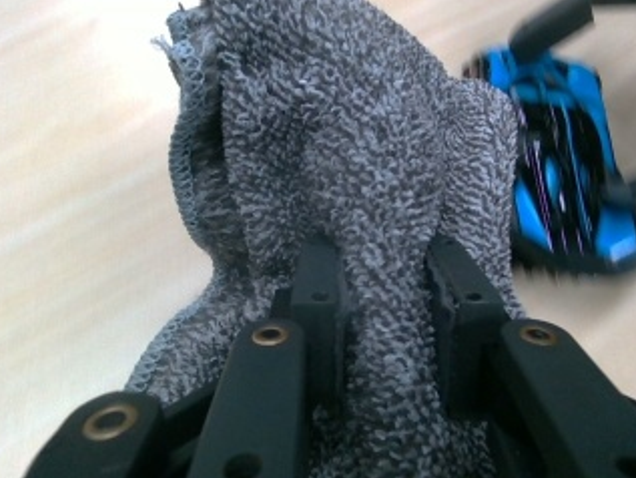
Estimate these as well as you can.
What's the camera depth reading for pixel (630, 380)?
179 millimetres

As seen in the photo, which lies farther from the camera: pixel (508, 65) or pixel (305, 217)?
Pixel (508, 65)

Point to the cloth.
(352, 159)

